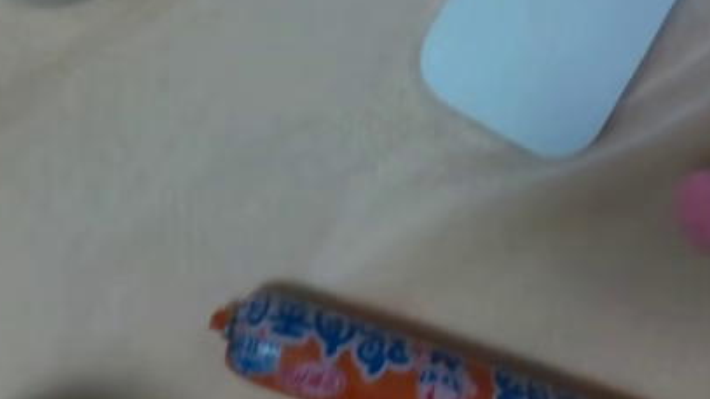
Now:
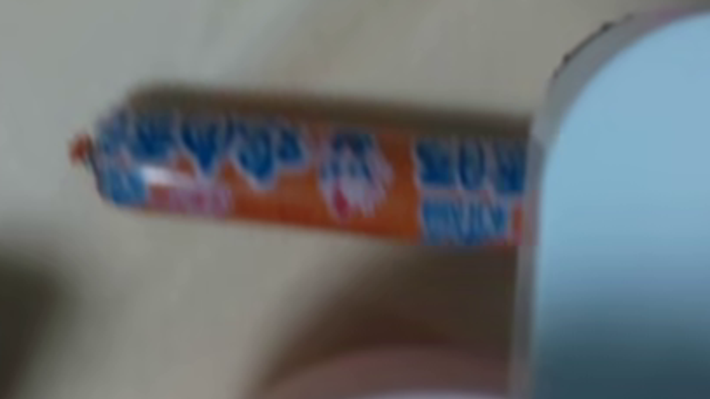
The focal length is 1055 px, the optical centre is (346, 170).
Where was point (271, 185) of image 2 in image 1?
[378, 379]
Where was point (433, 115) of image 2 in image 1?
[502, 358]
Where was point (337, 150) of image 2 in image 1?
[434, 362]
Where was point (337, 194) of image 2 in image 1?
[429, 398]
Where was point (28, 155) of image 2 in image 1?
[163, 322]
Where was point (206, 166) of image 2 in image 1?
[331, 351]
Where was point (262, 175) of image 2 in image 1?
[373, 369]
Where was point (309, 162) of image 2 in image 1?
[411, 367]
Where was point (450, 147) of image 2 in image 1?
[521, 380]
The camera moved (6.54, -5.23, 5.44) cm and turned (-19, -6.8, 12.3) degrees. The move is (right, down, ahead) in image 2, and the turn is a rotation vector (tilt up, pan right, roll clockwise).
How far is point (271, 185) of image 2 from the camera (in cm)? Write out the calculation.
Match in image 1: (378, 379)
Lens distortion: small
With the camera's turn undone = (378, 379) rotated by (19, 6.8, -12.3) degrees = (510, 3)
Shift in x = 510 - 271 = 239 px
Pixels from centre = 510 - 346 = 164 px
Depth = (focal length × move right - pixels from centre × move ahead) / shift = (1055 × 6.54 - 164 × 5.44) / 239 = (6899.7 - 892.16) / 239 = 6007.54 / 239 = 25.1 cm
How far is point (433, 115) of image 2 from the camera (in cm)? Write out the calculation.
Match in image 1: (502, 358)
Lens distortion: small
With the camera's turn undone = (502, 358) rotated by (19, 6.8, -12.3) degrees = (633, -45)
Shift in x = 633 - 433 = 200 px
Pixels from centre = 633 - 346 = 287 px
Depth = (focal length × move right - pixels from centre × move ahead) / shift = (1055 × 6.54 - 287 × 5.44) / 200 = (6899.7 - 1561.28) / 200 = 5338.42 / 200 = 26.7 cm
